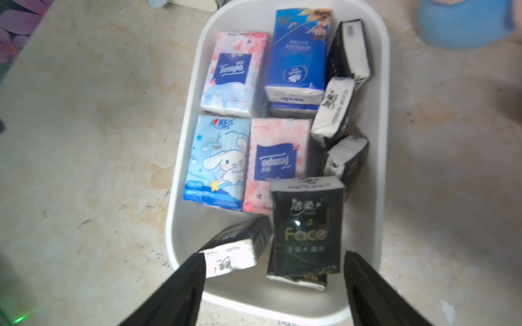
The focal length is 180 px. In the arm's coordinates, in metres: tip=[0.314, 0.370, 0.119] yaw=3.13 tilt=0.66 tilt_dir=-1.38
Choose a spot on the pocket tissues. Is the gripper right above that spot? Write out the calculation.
Pocket tissues: at (280, 158)
Going straight down, the gripper lands at: (272, 251)
Offset right in the picture: about 0.003 m
Offset up in the picture: about 0.060 m
Picture right, in the arm's axes = (cos(yaw), sin(yaw)) = (cos(3.13), sin(3.13)) = (-1.000, 0.012)
Picture up, in the arm's axes = (-sin(yaw), cos(yaw)) = (-0.012, -1.000)
Move = offset right * picture right + offset up * picture up = 0.003 * (-1.000, 0.012) + 0.060 * (-0.012, -1.000) = (-0.004, -0.060) m
Goal = tip + move = (0.314, 0.370) + (-0.004, -0.060) = (0.310, 0.310) m
Distance to move = sqrt((-0.004)^2 + (-0.060)^2) = 0.060 m
Lined up (within 0.02 m)? 0.060 >= 0.02, so no
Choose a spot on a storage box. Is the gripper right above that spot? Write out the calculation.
Storage box: at (382, 112)
Going straight down, the gripper lands at: (272, 251)
Offset right in the picture: about 0.078 m
Offset up in the picture: about 0.089 m
Picture right, in the arm's axes = (cos(yaw), sin(yaw)) = (cos(3.13), sin(3.13)) = (-1.000, 0.012)
Picture up, in the arm's axes = (-sin(yaw), cos(yaw)) = (-0.012, -1.000)
Move = offset right * picture right + offset up * picture up = 0.078 * (-1.000, 0.012) + 0.089 * (-0.012, -1.000) = (-0.079, -0.088) m
Goal = tip + move = (0.314, 0.370) + (-0.079, -0.088) = (0.235, 0.282) m
Distance to move = sqrt((-0.079)^2 + (-0.088)^2) = 0.118 m
Lined up (within 0.02 m)? 0.118 >= 0.02, so no
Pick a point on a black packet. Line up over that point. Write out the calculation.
Black packet: at (306, 228)
Going straight down, the gripper lands at: (272, 251)
Offset right in the picture: about 0.022 m
Offset up in the picture: about 0.014 m
Picture right, in the arm's axes = (cos(yaw), sin(yaw)) = (cos(3.13), sin(3.13)) = (-1.000, 0.012)
Picture up, in the arm's axes = (-sin(yaw), cos(yaw)) = (-0.012, -1.000)
Move = offset right * picture right + offset up * picture up = 0.022 * (-1.000, 0.012) + 0.014 * (-0.012, -1.000) = (-0.022, -0.014) m
Goal = tip + move = (0.314, 0.370) + (-0.022, -0.014) = (0.292, 0.356) m
Distance to move = sqrt((-0.022)^2 + (-0.014)^2) = 0.026 m
Lined up before moving (within 0.02 m)? 0.026 >= 0.02, so no
